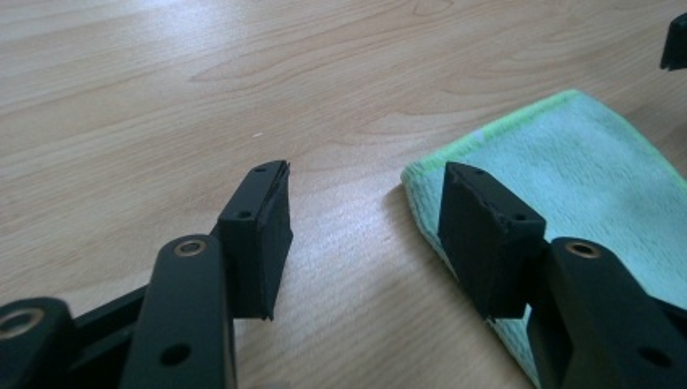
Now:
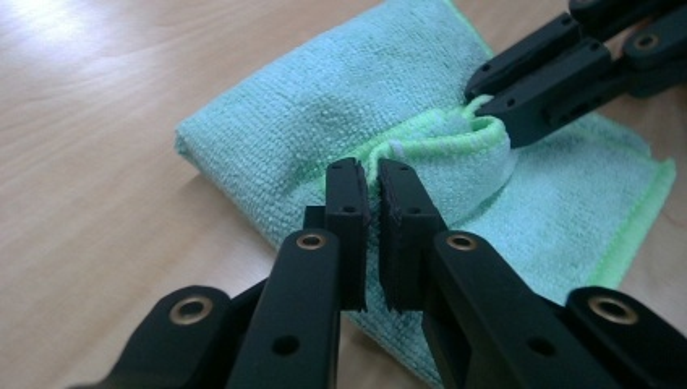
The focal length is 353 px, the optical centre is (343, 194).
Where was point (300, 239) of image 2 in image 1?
on the gripper
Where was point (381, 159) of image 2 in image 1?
moved
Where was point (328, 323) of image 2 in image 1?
on the gripper
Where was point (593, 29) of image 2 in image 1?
out of view
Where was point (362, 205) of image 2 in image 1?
on the gripper
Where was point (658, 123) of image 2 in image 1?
out of view
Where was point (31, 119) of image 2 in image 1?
[337, 166]
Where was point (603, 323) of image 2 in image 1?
on the gripper
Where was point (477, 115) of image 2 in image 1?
out of view
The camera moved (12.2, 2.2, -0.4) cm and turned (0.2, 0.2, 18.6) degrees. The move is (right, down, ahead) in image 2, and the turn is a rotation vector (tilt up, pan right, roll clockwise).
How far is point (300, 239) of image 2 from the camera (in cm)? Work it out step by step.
In image 1: it moves with the camera, so can't triangulate
Depth: about 7.4 cm
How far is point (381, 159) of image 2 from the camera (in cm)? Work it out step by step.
In image 1: it moved, so can't triangulate
Depth: about 10.3 cm
